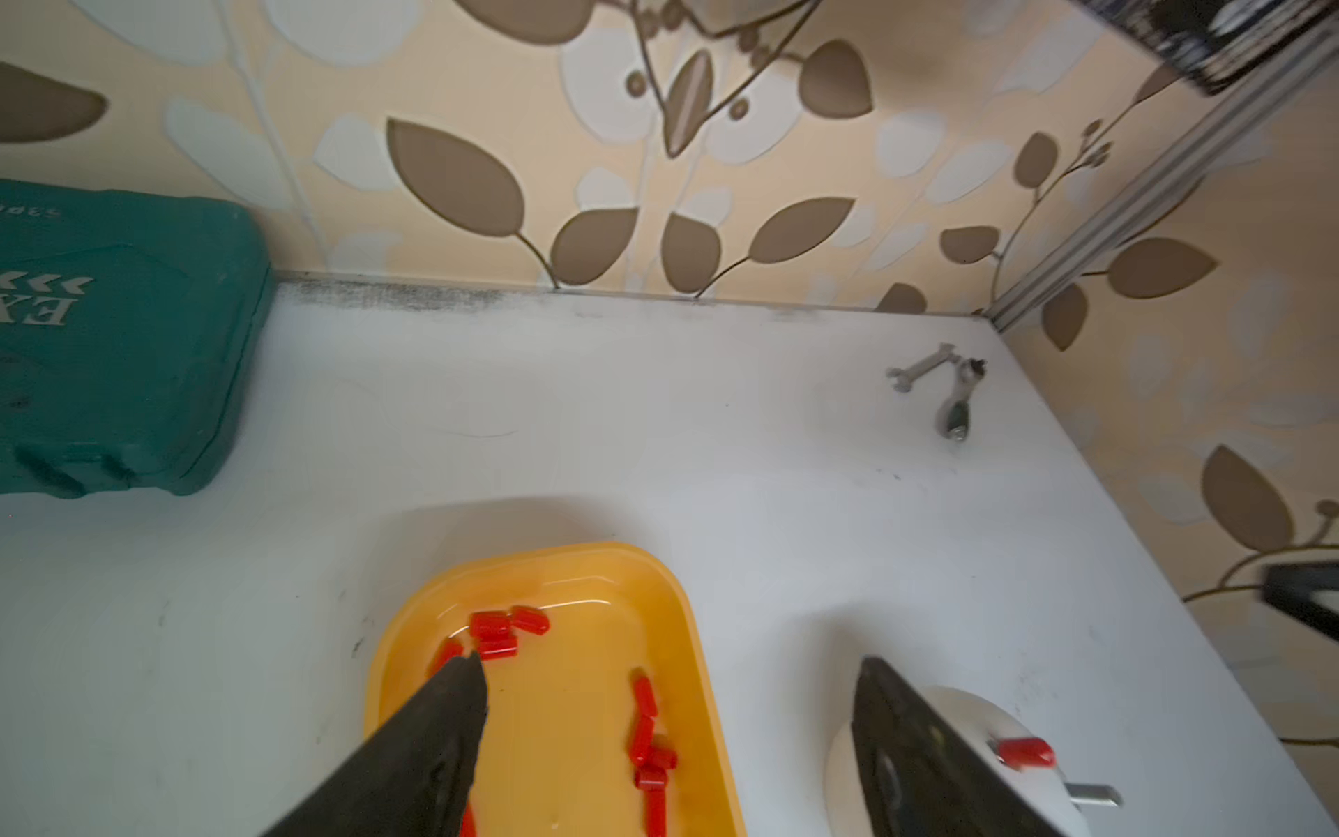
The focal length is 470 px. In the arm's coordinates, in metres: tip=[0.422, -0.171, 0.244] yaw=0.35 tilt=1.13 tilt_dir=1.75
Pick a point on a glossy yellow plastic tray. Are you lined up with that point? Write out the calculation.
Glossy yellow plastic tray: pixel (555, 771)
Going straight down, the gripper lands at: (532, 745)
Offset right in the image ~ 0.015 m
Offset up in the image ~ -0.012 m
Image right, in the arm's axes = (cos(yaw), sin(yaw)) = (cos(0.35), sin(0.35)) = (0.939, 0.343)
Image up, in the arm's axes = (-sin(yaw), cos(yaw)) = (-0.343, 0.939)
Move = offset right * image right + offset up * image up = 0.015 * (0.939, 0.343) + (-0.012) * (-0.343, 0.939) = (0.018, -0.006) m
Goal = tip + move = (0.422, -0.171) + (0.018, -0.006) = (0.440, -0.177) m
Length of the move = sqrt(0.018**2 + (-0.006)**2) = 0.019 m
Lined up (within 0.02 m)? 0.019 < 0.02, so yes
